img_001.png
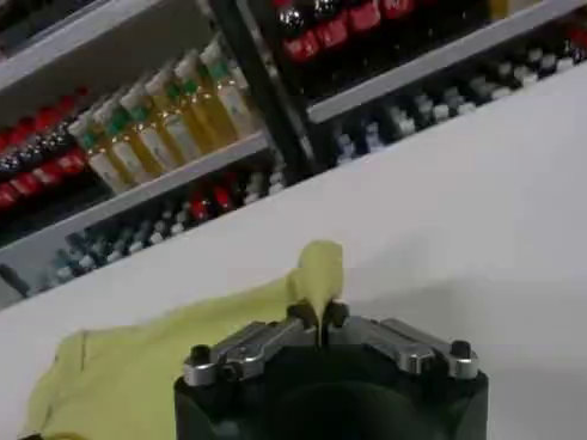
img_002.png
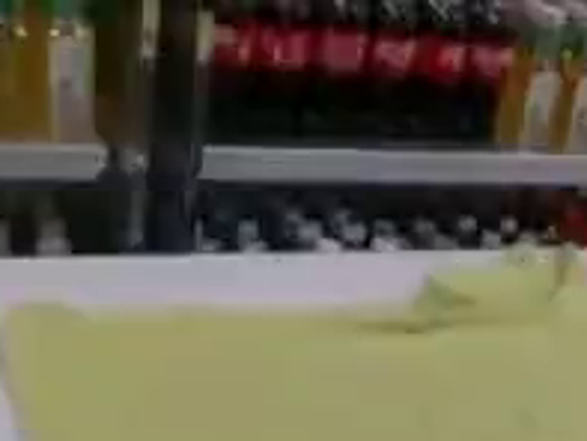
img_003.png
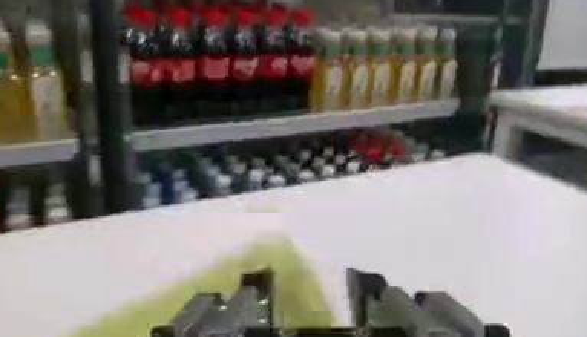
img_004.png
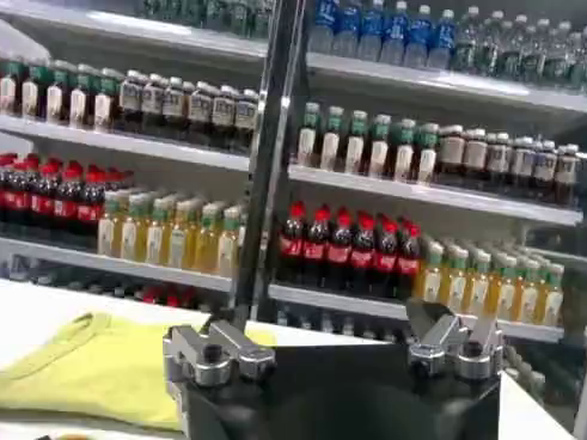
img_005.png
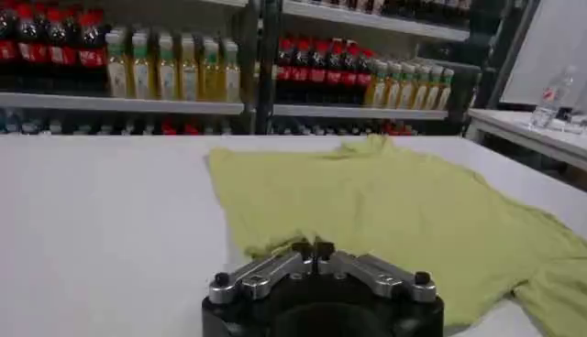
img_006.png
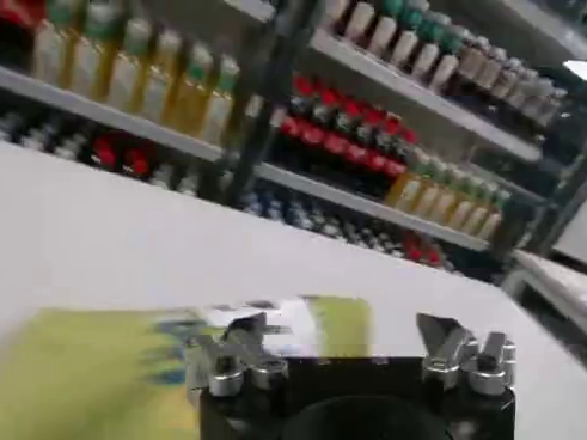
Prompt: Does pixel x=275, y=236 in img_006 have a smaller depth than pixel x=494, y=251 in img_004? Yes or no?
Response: Yes

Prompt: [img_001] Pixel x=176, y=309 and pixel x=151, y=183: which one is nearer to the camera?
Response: Pixel x=176, y=309

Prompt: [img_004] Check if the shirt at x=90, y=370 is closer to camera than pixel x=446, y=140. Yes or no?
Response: Yes

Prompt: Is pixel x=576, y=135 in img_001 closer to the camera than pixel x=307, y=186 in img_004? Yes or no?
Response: Yes

